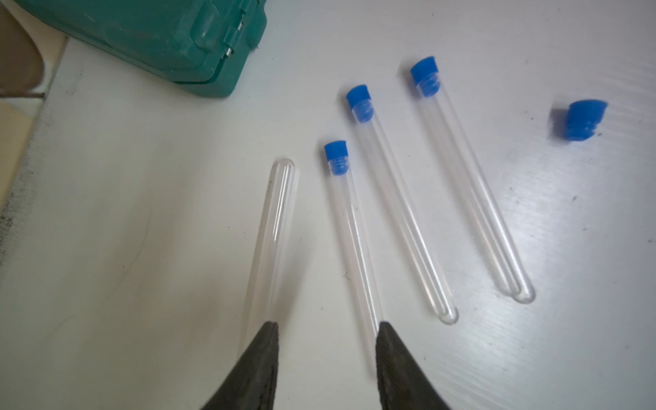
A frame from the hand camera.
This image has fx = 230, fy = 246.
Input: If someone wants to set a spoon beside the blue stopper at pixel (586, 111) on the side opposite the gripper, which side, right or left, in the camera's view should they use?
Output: Right
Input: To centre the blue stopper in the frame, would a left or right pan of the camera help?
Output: Right
